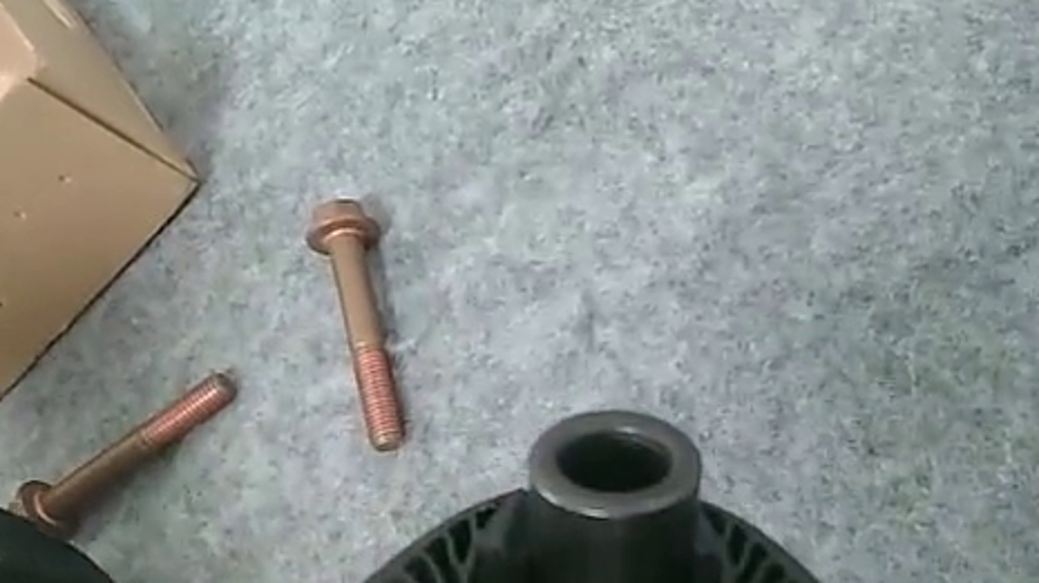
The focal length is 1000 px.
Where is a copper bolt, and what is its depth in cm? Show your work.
Position in the image: (345, 231)
Edge pixels: (338, 199), (369, 440)
Apparent span = √((369 - 338)² + (440 - 199)²) = 243 px
Actual span ≈ 7.1 cm
Depth = focal length · actual span / apparent span = 1000 · 7.1 / 243 = 29.2 cm
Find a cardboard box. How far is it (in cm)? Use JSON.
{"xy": [56, 175], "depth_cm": 30.1}
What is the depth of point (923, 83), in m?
0.257
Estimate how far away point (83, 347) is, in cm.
33.4
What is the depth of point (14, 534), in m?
0.257
